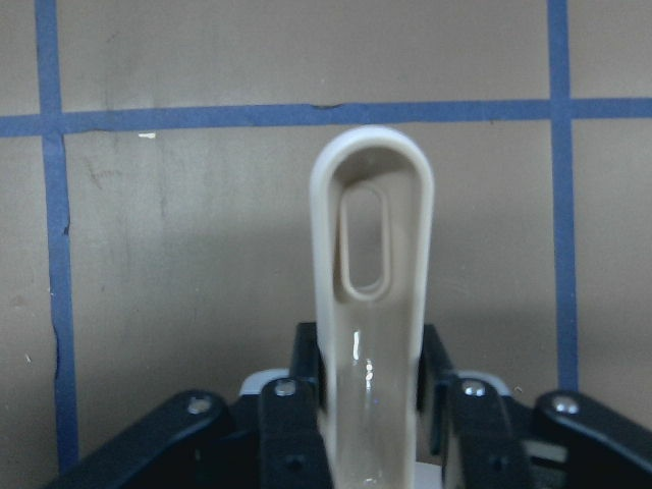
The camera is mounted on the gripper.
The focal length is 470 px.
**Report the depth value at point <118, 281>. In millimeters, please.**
About 219 mm.

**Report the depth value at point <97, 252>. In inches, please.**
About 8.7 in.

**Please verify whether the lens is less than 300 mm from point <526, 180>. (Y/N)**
Y.

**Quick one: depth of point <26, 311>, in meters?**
About 0.219 m.

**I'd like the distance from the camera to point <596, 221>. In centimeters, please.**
About 22.2 cm.

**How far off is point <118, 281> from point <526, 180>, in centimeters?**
About 19.7 cm.

